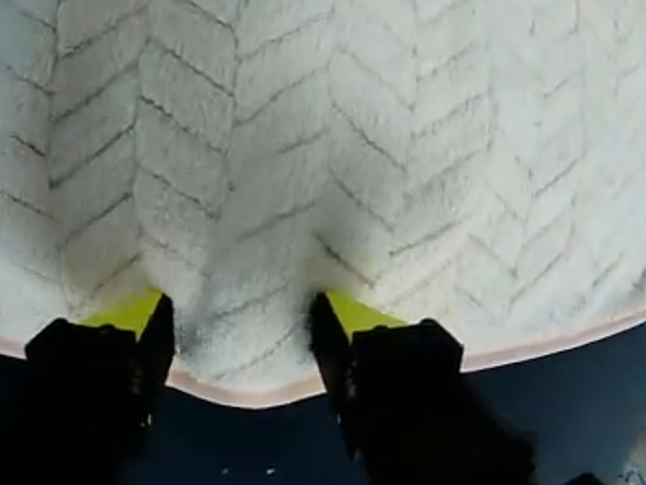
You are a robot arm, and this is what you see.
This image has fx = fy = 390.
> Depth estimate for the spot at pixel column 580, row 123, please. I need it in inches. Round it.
I'd say 5 in.
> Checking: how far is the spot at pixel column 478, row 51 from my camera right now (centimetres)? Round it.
I'd say 11 cm.
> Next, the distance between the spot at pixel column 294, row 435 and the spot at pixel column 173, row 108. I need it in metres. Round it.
Roughly 0.11 m in a straight line.
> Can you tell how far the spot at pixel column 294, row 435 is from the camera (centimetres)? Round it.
The spot at pixel column 294, row 435 sits about 12 cm away.
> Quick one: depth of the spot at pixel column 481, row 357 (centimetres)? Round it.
About 13 cm from the camera.
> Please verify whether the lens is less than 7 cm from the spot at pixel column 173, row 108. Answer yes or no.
No.
